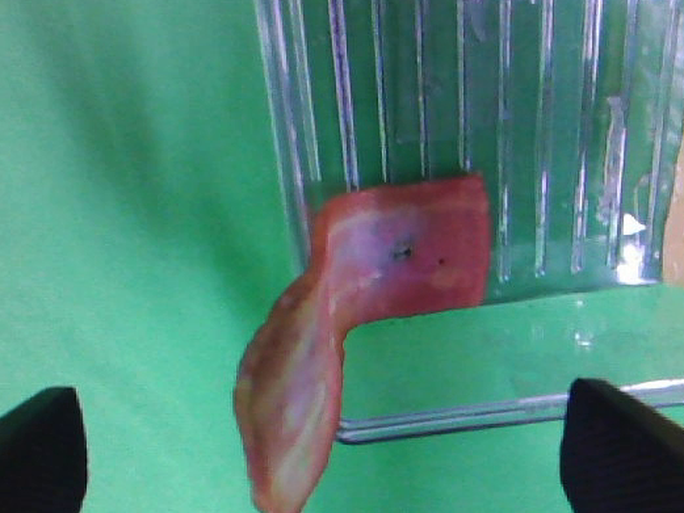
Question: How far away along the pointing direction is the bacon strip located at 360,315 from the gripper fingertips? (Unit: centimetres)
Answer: 7.2 centimetres

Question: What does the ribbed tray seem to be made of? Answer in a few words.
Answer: Clear plastic or glass

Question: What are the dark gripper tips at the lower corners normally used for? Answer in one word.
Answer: Grasping

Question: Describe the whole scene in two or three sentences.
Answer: A reddish-brown strip that looks like bacon lies partly on a ribbed tray and hangs over its edge. The surface underneath is green. Two dark rounded tips show at the lower left and right edges of the photo, and part of a tan object is visible at the right edge.

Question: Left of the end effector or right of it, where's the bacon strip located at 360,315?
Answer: right

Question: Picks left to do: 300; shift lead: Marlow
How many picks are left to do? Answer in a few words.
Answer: 300 picks

